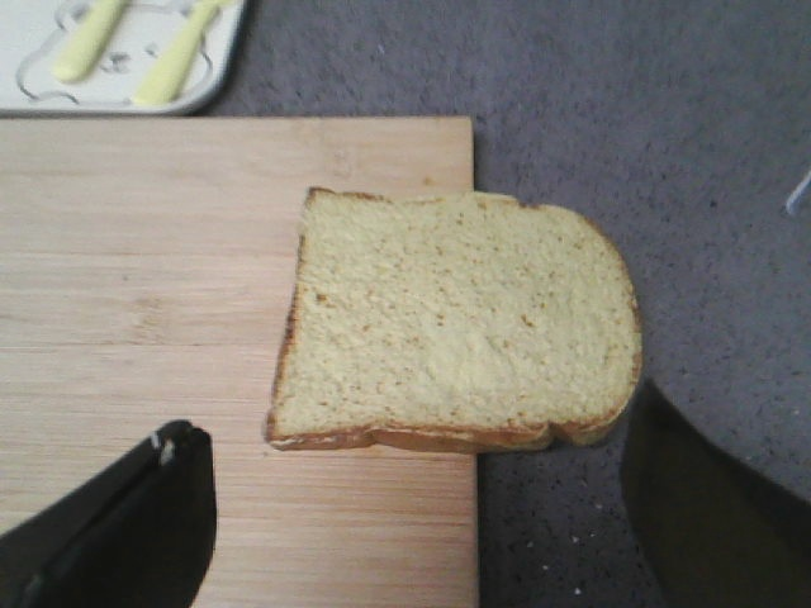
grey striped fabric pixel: not in this picture
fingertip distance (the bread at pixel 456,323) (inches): 5.5
